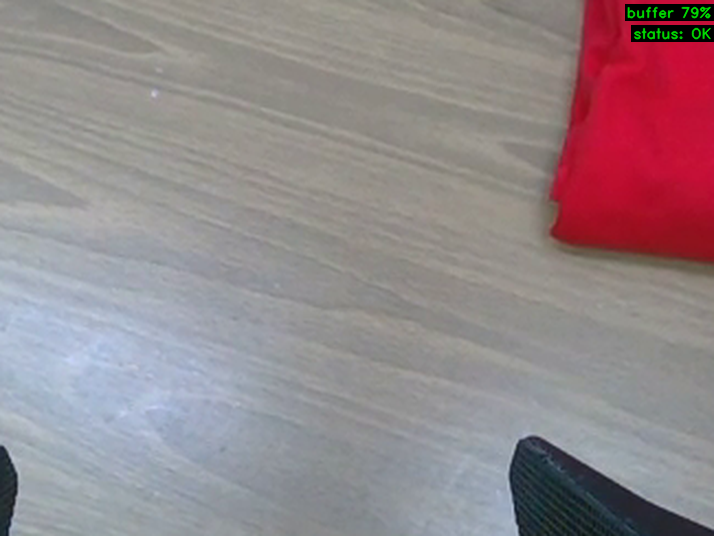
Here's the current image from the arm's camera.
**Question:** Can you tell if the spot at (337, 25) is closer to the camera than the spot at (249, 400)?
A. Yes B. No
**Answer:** B

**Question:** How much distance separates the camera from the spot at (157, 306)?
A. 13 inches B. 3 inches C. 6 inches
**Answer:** A

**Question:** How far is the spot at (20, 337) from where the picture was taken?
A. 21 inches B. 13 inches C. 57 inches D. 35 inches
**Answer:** B

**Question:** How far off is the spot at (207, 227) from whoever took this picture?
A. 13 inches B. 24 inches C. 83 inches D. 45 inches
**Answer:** A

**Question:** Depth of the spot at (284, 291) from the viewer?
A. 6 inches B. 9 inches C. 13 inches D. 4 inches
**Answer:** C

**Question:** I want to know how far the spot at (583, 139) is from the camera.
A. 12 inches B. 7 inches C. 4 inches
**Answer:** A

